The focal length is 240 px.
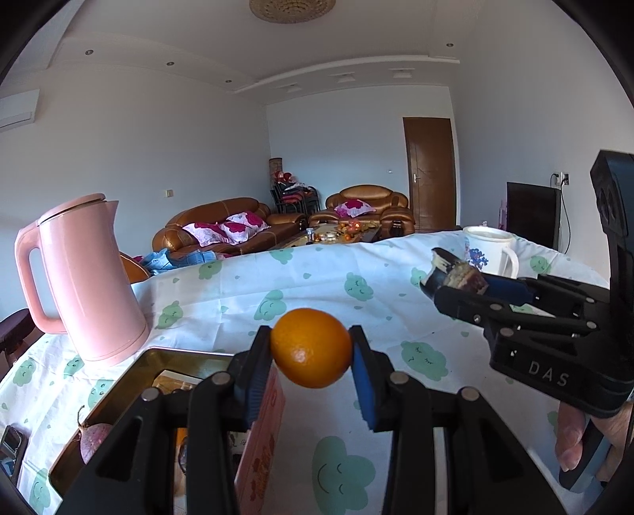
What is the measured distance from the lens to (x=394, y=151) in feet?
11.981

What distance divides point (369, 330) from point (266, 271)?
20.3 centimetres

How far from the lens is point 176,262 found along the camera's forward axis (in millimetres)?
1287

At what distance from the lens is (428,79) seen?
275.4 cm

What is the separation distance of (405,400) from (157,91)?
346.5 cm

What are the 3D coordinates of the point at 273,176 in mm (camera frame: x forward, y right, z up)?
(4249, -684, 1762)

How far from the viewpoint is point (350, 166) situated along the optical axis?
397.4cm

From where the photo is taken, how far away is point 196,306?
0.363m

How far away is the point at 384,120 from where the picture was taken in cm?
349.9

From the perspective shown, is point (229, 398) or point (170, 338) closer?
point (229, 398)

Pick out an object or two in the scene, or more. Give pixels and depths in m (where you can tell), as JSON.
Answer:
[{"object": "reddish fruit", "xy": [93, 441]}, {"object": "pink tin", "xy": [262, 412]}, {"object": "orange", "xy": [311, 348], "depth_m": 0.095}]

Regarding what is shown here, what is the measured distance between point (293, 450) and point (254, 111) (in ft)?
16.014

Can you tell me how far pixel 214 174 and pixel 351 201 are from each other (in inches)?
81.31

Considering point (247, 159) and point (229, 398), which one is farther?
point (247, 159)

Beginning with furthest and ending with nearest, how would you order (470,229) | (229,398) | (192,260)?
(192,260) > (470,229) > (229,398)

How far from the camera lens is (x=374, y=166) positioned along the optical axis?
384.4 cm

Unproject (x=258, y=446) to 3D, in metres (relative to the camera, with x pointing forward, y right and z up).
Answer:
(0.124, -0.033, -0.113)

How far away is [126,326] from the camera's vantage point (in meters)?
0.264
